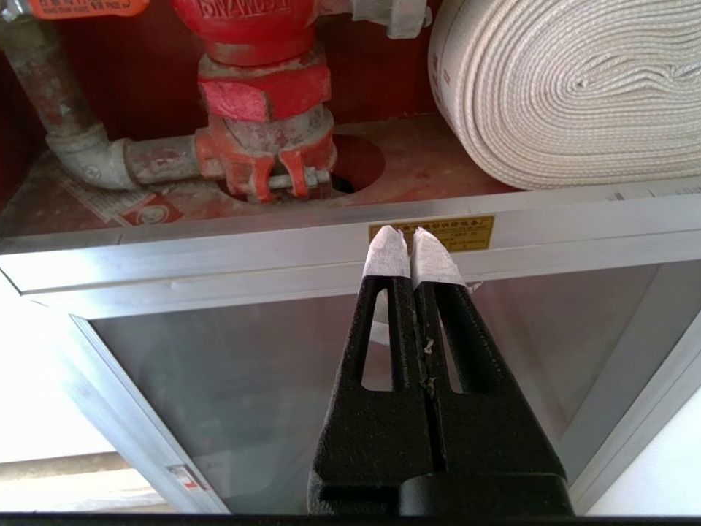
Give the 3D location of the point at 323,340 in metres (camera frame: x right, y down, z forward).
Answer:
(-0.025, 0.072, 0.443)

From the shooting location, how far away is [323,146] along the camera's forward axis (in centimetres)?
36.3

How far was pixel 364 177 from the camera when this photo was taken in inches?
15.11

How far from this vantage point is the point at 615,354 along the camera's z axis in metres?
0.494

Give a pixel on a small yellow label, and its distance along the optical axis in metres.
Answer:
[464, 232], 0.348 metres

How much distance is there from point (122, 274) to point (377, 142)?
0.774 ft

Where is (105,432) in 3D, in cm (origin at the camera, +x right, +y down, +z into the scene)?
(-26.8, 18.5, 52.5)

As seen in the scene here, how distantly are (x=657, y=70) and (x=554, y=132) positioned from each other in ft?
0.252

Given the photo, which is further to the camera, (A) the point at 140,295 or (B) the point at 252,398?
(B) the point at 252,398

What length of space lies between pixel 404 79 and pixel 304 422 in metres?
0.387

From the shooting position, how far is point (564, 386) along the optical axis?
53.9 cm

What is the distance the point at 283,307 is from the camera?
1.317 feet

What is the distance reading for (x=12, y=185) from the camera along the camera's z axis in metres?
0.393

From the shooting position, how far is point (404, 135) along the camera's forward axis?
1.407 ft

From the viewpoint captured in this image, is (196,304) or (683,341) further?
(683,341)

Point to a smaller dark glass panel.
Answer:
(250, 379)

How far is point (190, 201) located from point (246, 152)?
0.068 meters

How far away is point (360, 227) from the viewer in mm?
341
